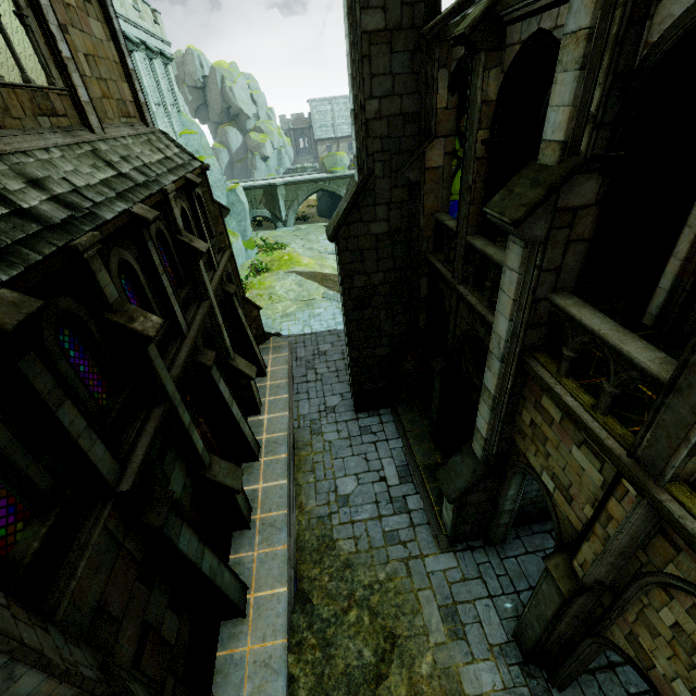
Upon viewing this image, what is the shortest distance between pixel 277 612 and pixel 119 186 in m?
11.2

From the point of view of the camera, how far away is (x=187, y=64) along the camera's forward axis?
5797 centimetres

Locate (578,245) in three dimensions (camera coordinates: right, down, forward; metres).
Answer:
(3.52, -1.57, 5.33)

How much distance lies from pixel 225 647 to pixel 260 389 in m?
9.57

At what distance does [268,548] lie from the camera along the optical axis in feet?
33.9

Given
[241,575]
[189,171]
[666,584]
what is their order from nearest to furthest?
[666,584] < [241,575] < [189,171]

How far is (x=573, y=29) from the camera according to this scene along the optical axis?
421 cm

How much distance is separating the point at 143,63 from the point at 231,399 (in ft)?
70.5

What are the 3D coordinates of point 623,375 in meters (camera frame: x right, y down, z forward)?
(3.67, 0.37, 4.63)

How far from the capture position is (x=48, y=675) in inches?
145

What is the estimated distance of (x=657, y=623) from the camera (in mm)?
4629

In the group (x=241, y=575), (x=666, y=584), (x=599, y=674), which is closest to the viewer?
(x=666, y=584)

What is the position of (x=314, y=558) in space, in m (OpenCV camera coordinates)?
(-0.98, 6.21, 10.27)

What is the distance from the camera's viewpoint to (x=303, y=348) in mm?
19391

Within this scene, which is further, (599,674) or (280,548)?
(280,548)

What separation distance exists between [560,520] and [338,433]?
8.82 m

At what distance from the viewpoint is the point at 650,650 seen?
4805mm

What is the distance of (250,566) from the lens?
998 cm

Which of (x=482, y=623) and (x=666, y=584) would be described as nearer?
(x=666, y=584)

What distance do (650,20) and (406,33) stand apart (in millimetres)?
6092

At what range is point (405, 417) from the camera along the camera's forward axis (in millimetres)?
14102

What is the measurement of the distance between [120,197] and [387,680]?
12.5 m

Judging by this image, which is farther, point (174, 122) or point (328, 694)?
point (174, 122)
